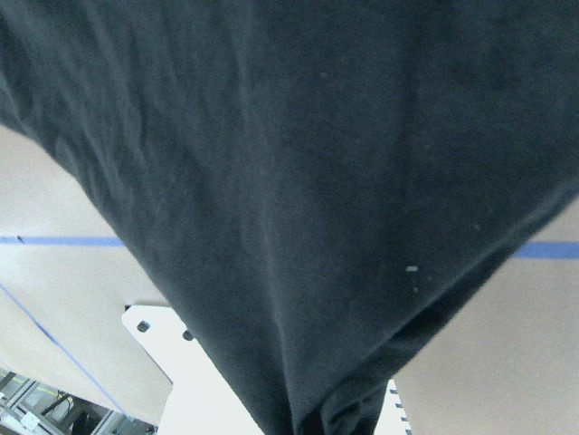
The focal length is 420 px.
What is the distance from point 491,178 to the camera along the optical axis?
0.557ft

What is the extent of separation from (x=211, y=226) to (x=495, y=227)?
0.150 meters

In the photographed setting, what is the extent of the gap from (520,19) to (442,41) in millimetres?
26

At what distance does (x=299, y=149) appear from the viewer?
19.1 cm

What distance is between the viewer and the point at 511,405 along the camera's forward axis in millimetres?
267

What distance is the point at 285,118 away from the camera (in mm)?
186

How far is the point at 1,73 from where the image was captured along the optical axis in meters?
0.262

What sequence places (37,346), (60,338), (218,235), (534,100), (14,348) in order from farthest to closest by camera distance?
(14,348) > (37,346) > (60,338) > (218,235) > (534,100)

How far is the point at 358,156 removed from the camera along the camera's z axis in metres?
0.188

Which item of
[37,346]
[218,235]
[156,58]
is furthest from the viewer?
[37,346]

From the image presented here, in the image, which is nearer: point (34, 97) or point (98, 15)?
point (98, 15)

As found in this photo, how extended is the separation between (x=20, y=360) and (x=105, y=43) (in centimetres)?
80.7

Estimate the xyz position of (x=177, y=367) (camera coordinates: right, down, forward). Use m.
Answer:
(-0.115, 0.153, 0.425)

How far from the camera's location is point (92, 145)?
0.261 m

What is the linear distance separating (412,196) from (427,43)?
6.4 cm

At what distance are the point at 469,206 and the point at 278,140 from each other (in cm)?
8.8

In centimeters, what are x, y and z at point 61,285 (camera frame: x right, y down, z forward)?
(-25.6, 7.8, 46.5)

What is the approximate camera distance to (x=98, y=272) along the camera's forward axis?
15.77 inches

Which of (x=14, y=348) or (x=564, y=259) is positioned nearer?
(x=564, y=259)

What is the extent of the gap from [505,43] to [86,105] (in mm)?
224

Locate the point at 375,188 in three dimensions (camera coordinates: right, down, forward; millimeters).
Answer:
(39, -13, 193)

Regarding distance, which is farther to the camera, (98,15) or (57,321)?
(57,321)

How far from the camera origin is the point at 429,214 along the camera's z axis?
0.617 ft
